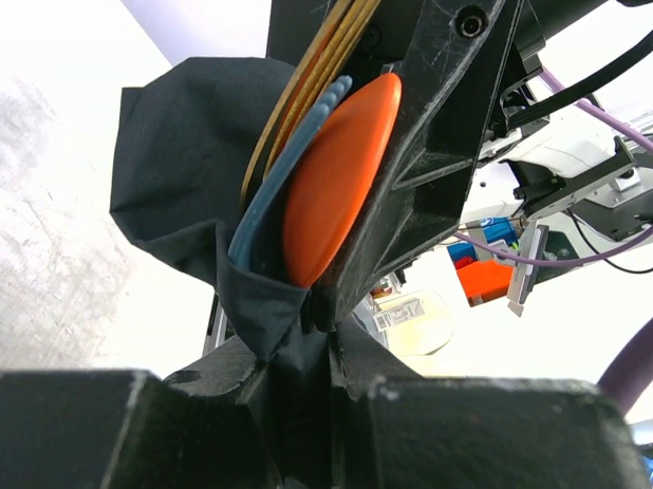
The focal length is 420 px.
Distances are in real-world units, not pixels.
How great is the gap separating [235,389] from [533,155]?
0.39 metres

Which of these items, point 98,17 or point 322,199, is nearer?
point 322,199

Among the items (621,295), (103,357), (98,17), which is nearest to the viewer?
(103,357)

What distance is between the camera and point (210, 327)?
1.377ft

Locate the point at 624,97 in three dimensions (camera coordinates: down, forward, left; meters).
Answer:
(-0.248, 0.696, -0.505)

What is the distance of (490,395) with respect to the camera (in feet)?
0.11

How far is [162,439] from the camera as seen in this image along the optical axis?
0.121 feet

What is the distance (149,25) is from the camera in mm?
604

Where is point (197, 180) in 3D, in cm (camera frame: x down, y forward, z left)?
(-1.4, 9.0, 2.8)

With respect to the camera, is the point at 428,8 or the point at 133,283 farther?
the point at 133,283

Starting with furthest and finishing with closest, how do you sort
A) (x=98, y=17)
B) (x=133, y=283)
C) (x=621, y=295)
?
(x=621, y=295), (x=98, y=17), (x=133, y=283)

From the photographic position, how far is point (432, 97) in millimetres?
98

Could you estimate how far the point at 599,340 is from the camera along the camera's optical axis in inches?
91.86

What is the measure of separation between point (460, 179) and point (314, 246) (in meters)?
0.08

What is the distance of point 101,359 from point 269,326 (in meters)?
0.26

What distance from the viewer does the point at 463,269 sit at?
2.82 metres

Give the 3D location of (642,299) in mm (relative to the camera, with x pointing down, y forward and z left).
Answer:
(315, 2348, -1815)

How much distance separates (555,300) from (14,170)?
9.173 feet

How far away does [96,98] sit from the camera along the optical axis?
406mm

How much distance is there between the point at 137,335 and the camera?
0.33 m

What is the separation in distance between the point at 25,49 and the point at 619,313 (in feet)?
9.33

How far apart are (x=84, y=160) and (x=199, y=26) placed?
354 millimetres
